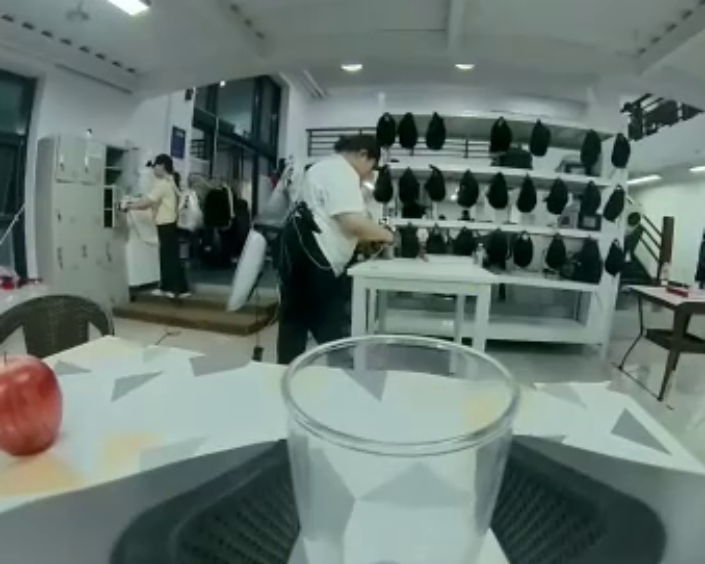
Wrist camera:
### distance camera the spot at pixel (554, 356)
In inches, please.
86.1

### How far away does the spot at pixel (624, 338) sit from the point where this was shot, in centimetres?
246.6

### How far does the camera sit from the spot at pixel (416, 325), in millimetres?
2542

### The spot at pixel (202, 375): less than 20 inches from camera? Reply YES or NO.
YES

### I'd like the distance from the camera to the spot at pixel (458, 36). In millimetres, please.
2292

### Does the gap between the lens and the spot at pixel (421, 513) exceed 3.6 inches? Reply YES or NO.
NO

